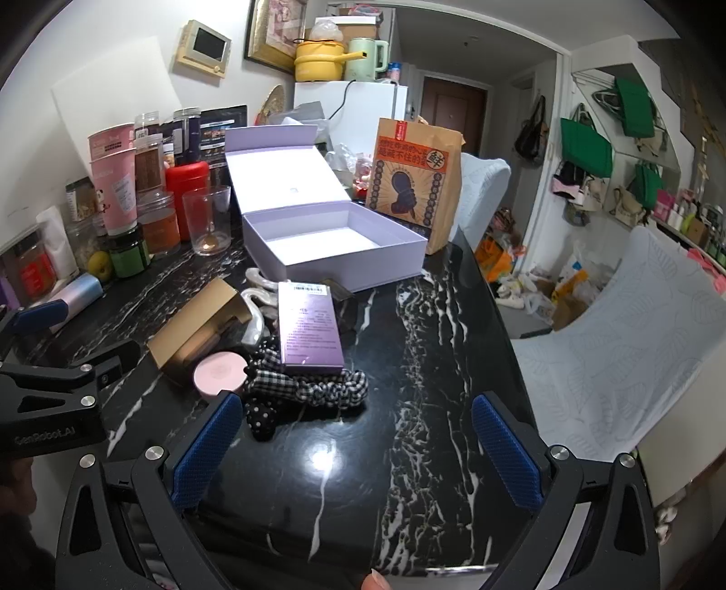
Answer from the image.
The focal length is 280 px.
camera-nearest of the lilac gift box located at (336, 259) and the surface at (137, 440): The surface at (137, 440).
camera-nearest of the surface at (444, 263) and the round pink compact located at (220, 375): The round pink compact located at (220, 375).
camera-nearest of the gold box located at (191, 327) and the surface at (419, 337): The gold box located at (191, 327).
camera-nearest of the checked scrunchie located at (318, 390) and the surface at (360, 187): The checked scrunchie located at (318, 390).
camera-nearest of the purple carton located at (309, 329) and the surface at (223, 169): The purple carton located at (309, 329).
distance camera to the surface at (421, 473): 17.8 cm.
